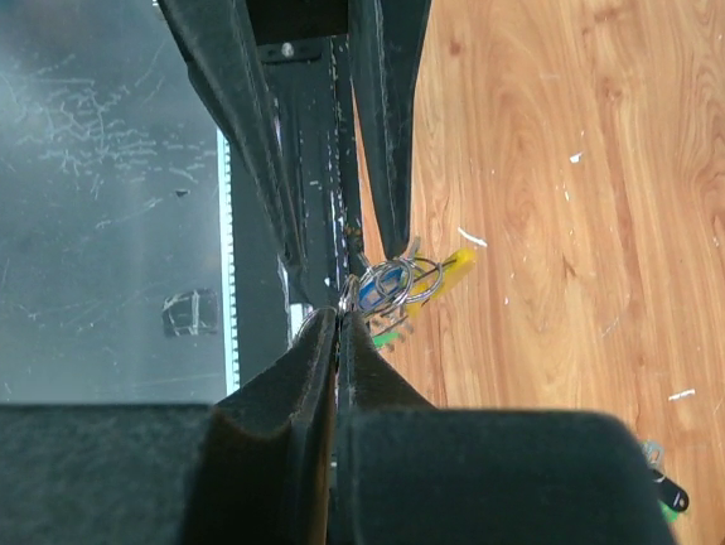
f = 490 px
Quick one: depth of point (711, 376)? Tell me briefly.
The z-distance from the camera to point (711, 376) is 472 mm.
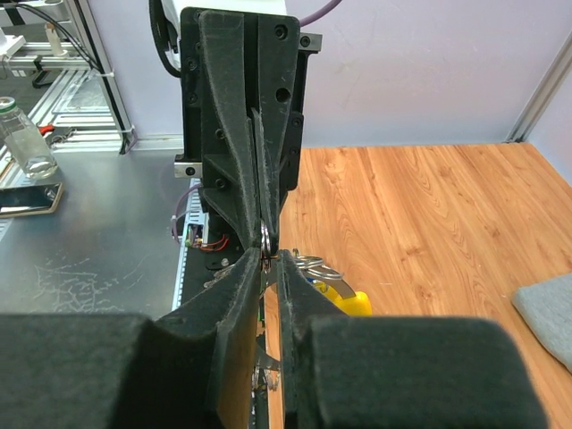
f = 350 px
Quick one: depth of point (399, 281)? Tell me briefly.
The z-distance from the camera to point (399, 281) is 606 mm.
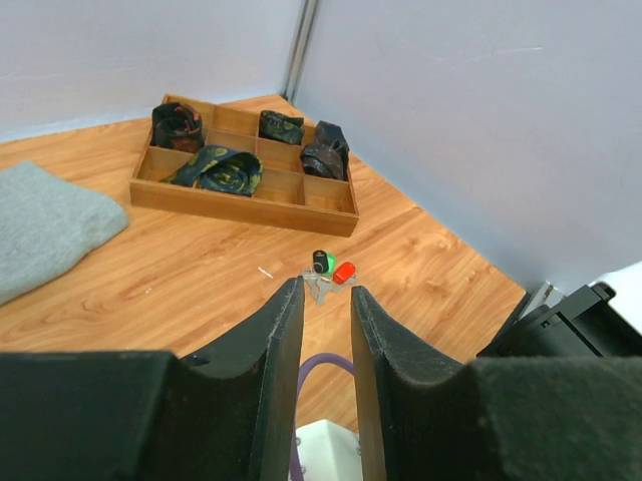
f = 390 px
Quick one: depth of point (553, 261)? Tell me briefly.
The z-distance from the camera to point (553, 261) is 726 mm.
